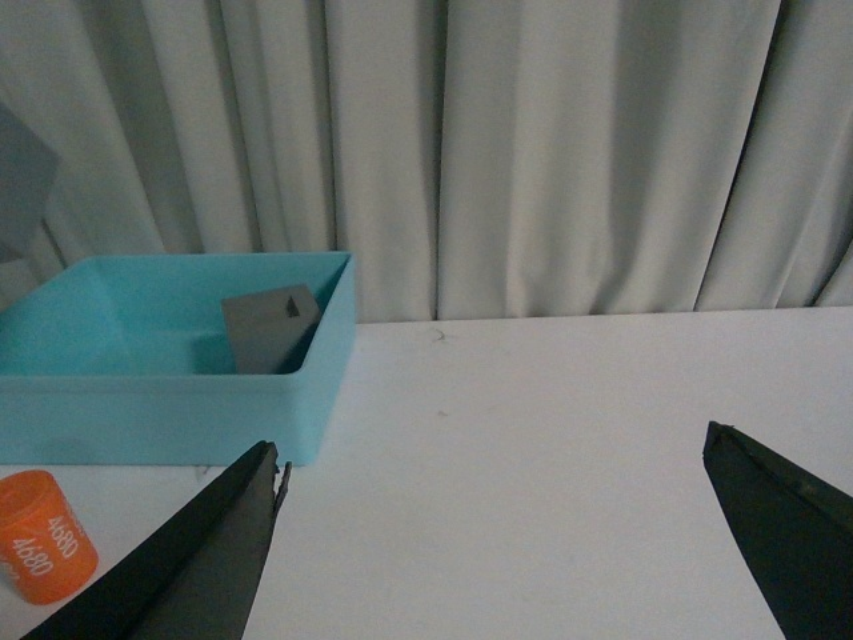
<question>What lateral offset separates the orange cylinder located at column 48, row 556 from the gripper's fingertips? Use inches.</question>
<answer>left 9.8</answer>
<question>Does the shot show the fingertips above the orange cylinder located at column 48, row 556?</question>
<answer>yes</answer>
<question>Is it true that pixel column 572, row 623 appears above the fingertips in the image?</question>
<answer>no</answer>
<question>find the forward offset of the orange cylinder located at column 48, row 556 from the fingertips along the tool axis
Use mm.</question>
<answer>140</answer>
